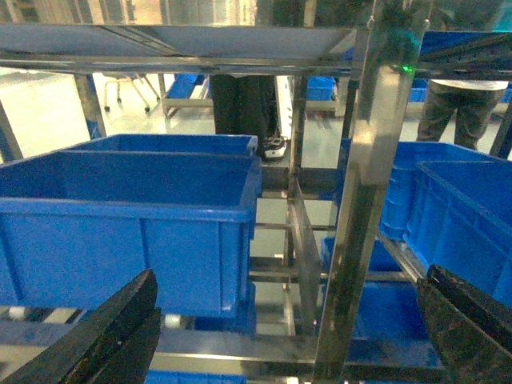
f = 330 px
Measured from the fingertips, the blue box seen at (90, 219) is 0.383 m away.
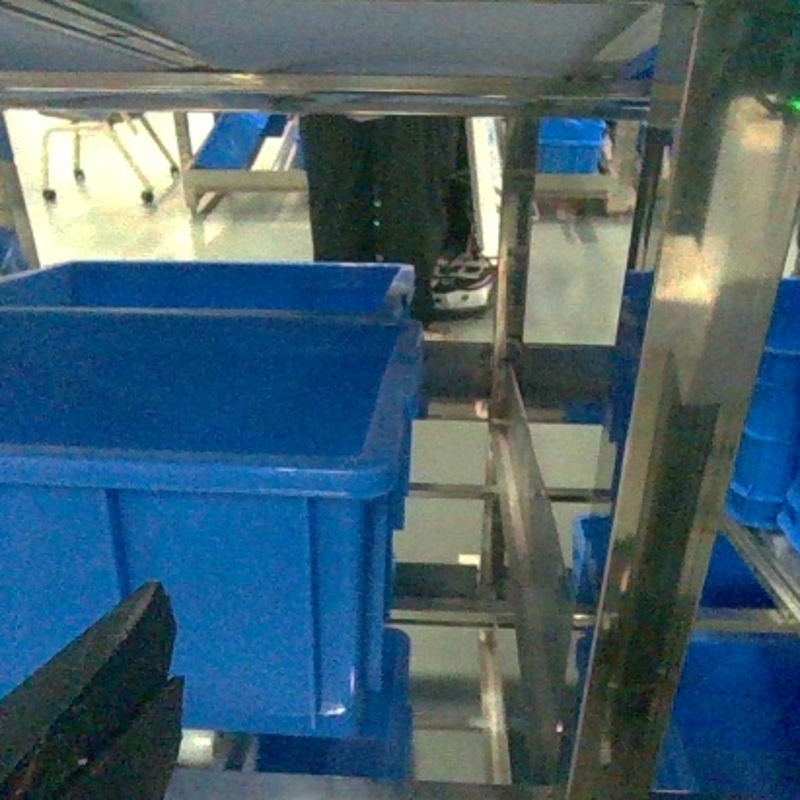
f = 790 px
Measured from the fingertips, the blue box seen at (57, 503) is 0.347 m away.
